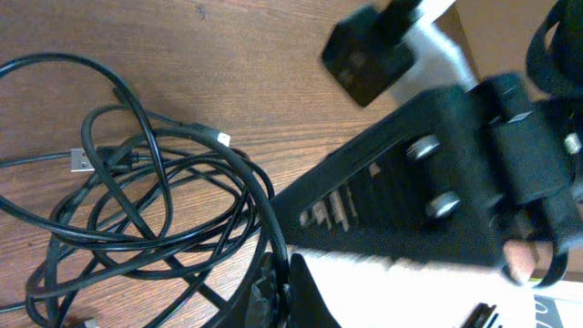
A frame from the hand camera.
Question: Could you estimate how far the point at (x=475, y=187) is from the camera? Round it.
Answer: ~10 centimetres

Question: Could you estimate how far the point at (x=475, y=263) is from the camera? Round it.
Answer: ~9 centimetres

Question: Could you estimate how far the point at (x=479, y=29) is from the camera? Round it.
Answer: ~74 centimetres

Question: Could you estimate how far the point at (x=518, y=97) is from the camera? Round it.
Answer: ~10 centimetres

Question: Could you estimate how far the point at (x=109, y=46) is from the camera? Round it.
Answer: ~24 centimetres

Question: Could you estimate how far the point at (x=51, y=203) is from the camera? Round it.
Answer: ~19 centimetres

